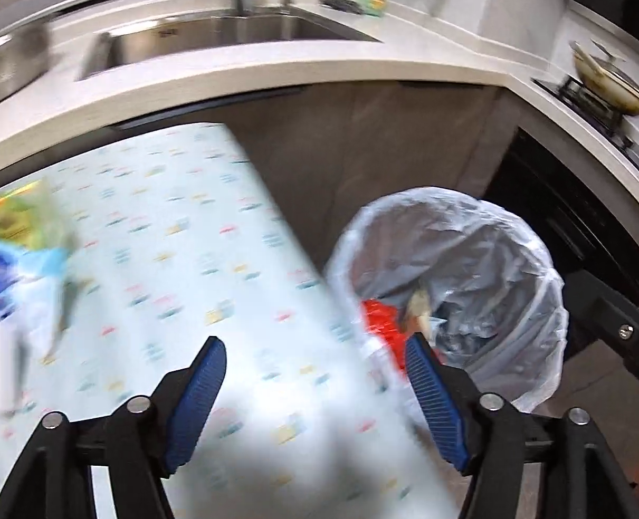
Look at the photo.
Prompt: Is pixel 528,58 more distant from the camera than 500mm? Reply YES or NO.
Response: YES

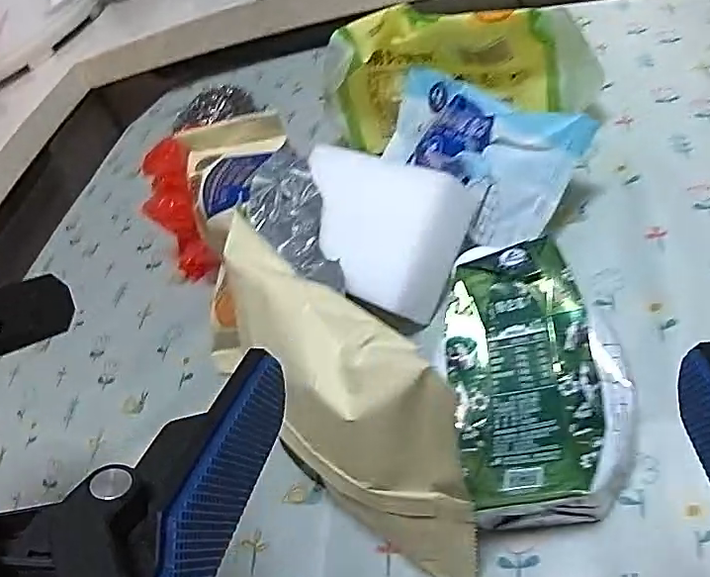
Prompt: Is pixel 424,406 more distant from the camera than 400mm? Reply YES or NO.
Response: NO

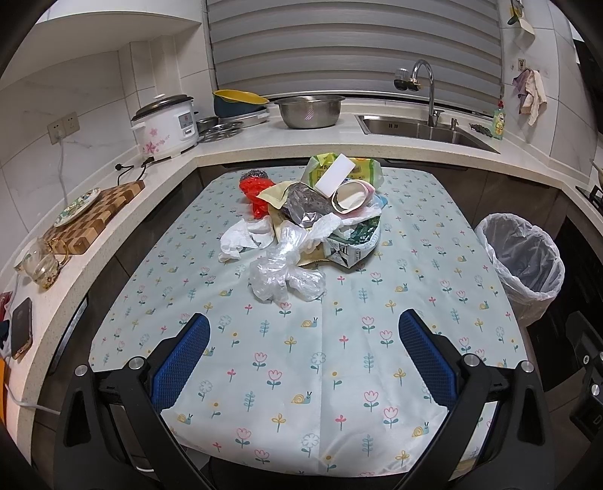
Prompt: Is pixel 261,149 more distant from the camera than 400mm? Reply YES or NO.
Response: YES

